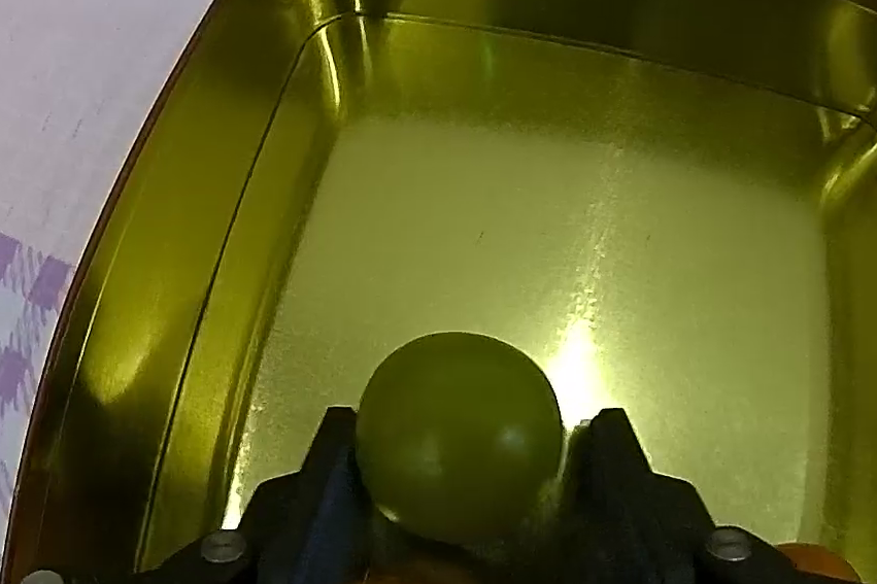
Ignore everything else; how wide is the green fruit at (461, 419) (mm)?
34 millimeters

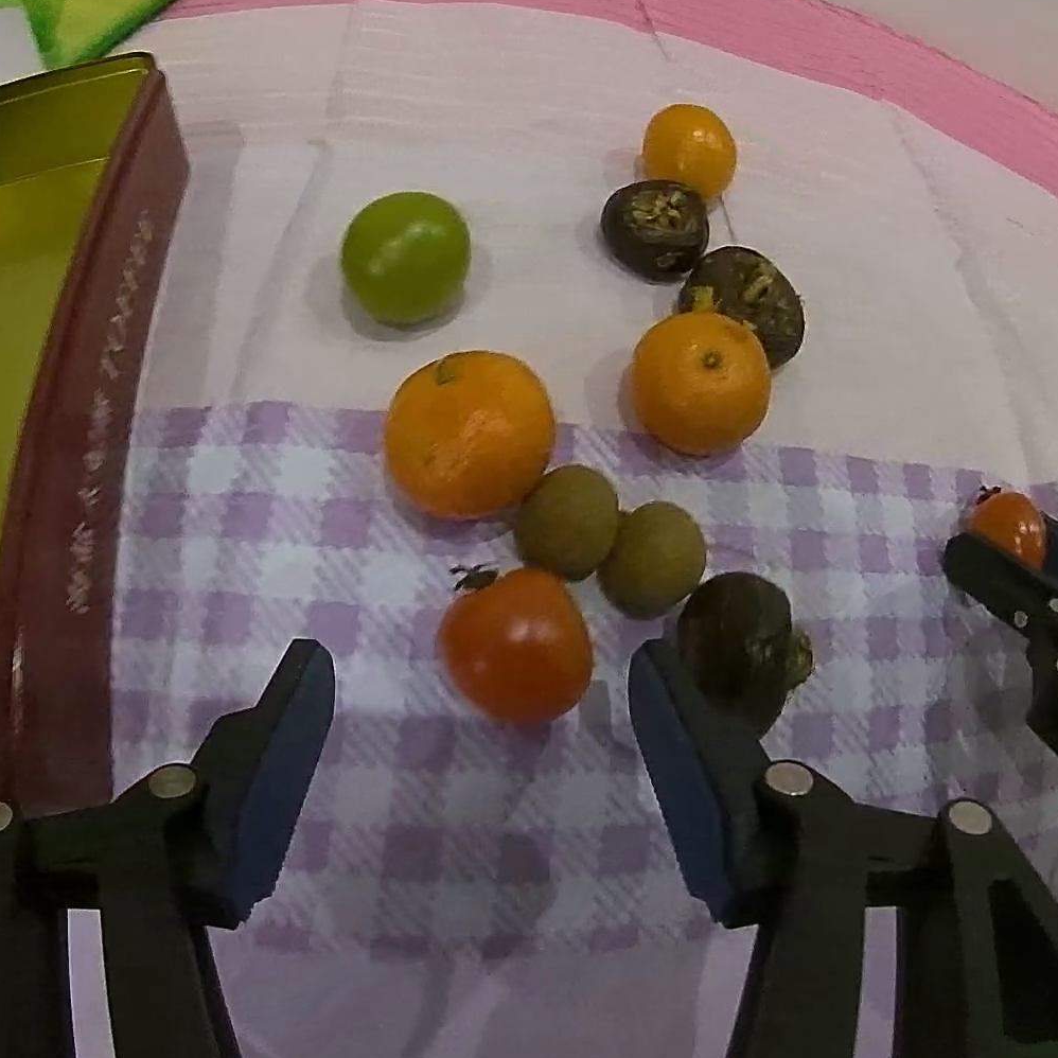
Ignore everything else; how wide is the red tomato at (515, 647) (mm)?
31 millimeters

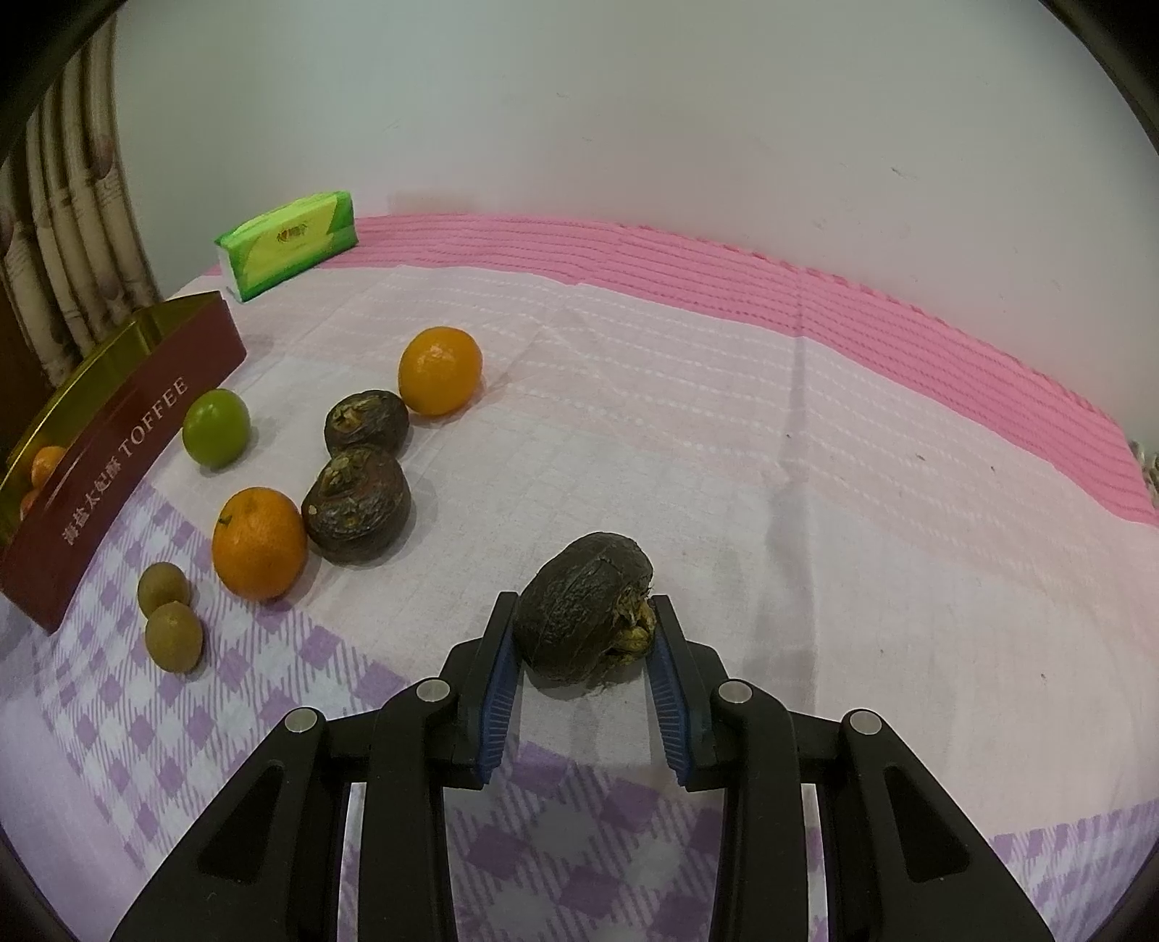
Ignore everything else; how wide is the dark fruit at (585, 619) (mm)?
34 millimeters

